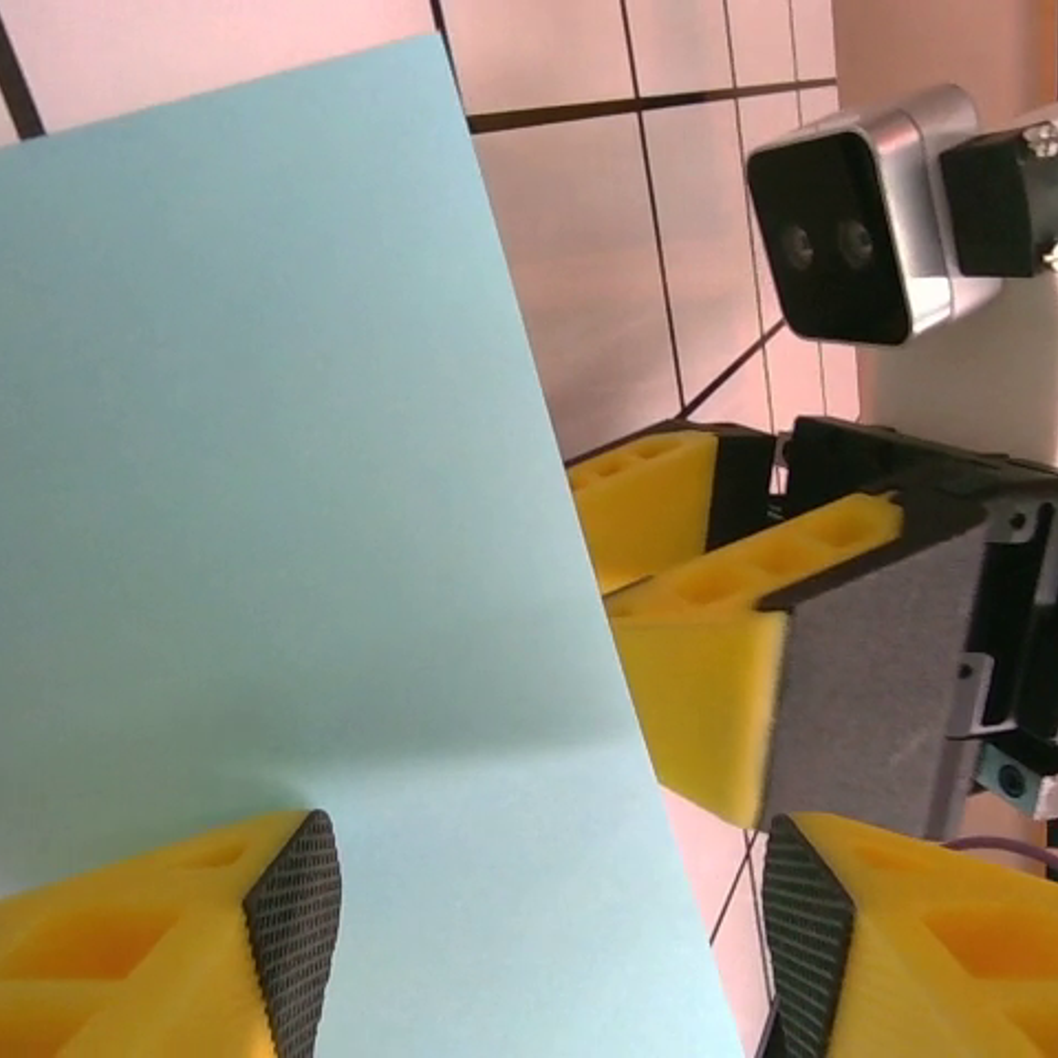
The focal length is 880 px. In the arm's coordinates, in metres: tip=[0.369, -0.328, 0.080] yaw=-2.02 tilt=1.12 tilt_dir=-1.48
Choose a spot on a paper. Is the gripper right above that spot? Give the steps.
Paper: pixel (212, 541)
Going straight down, the gripper lands at: (483, 838)
Offset right in the picture ≈ -0.026 m
Offset up in the picture ≈ 0.033 m
Picture right, in the arm's axes = (cos(yaw), sin(yaw)) = (cos(-2.02), sin(-2.02)) = (-0.434, -0.901)
Picture up, in the arm's axes = (-sin(yaw), cos(yaw)) = (0.901, -0.434)
Move = offset right × picture right + offset up × picture up = -0.026 × (-0.434, -0.901) + 0.033 × (0.901, -0.434) = (0.041, 0.009) m
Target = tip + move = (0.369, -0.328) + (0.041, 0.009) = (0.410, -0.319) m
Length of the move = √(0.041² + 0.009²) = 0.042 m
Lined up (within 0.02 m)? 0.042 ≥ 0.02, so no
